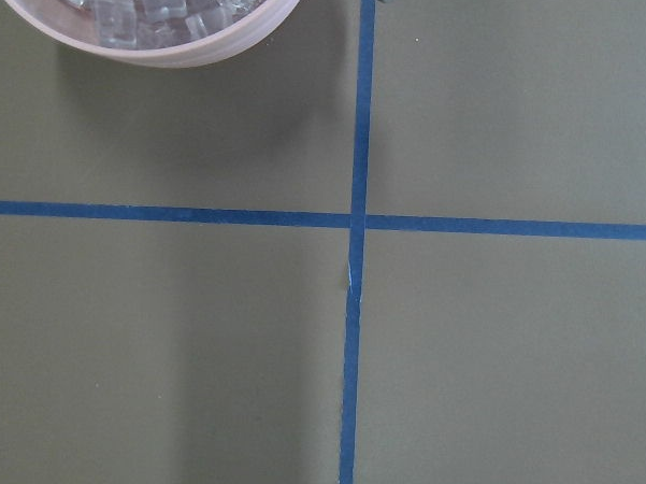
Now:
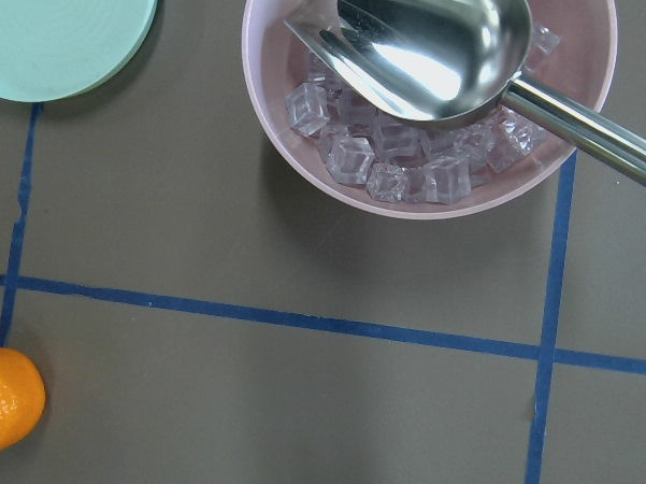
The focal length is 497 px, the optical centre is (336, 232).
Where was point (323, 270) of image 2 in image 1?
[128, 158]
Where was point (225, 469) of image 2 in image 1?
[48, 369]
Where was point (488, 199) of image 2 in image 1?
[226, 34]
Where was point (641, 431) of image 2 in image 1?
[456, 289]
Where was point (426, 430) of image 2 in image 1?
[244, 310]
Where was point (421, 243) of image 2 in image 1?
[226, 120]
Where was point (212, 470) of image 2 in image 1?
[35, 372]
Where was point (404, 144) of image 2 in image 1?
[170, 3]
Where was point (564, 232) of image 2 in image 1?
[367, 96]
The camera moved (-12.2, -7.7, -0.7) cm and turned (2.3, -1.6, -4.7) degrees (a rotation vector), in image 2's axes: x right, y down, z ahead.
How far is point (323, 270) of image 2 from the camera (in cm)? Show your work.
In image 1: (128, 158)
Lens distortion: small
With the camera's turn undone = (128, 158) rotated by (-2.3, 1.6, 4.7) degrees = (151, 163)
Parallax in x = 151 − 323 = -172 px
Pixels from centre = 151 − 336 = -185 px
Depth = (focal length × move right − pixels from centre × move ahead) ÷ parallax = (497 × (-12.2) − (-185) × (-0.7)) ÷ (-172) = (-6063.4 − 129.5) ÷ (-172) = -6192.9 ÷ (-172) = 36.0 cm
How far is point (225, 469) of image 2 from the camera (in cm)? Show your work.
In image 1: (48, 369)
Lens distortion: small
With the camera's turn undone = (48, 369) rotated by (-2.3, 1.6, 4.7) degrees = (52, 365)
Parallax in x = 52 − 225 = -173 px
Pixels from centre = 52 − 336 = -284 px
Depth = (focal length × move right − pixels from centre × move ahead) ÷ parallax = (497 × (-12.2) − (-284) × (-0.7)) ÷ (-173) = (-6063.4 − 198.8) ÷ (-173) = -6262.2 ÷ (-173) = 36.2 cm
